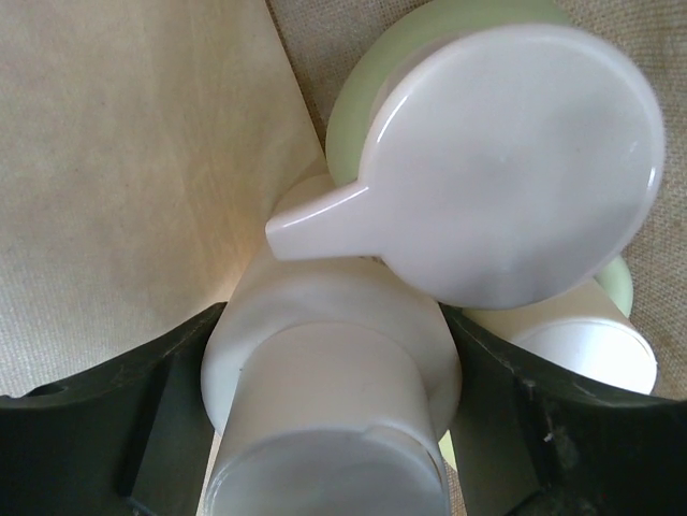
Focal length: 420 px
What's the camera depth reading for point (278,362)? about 0.09 m
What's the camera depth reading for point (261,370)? about 0.09 m
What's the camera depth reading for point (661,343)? about 0.18 m
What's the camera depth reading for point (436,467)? about 0.08 m
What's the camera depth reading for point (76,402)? about 0.07 m
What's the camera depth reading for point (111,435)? about 0.07 m
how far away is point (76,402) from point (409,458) about 0.06 m
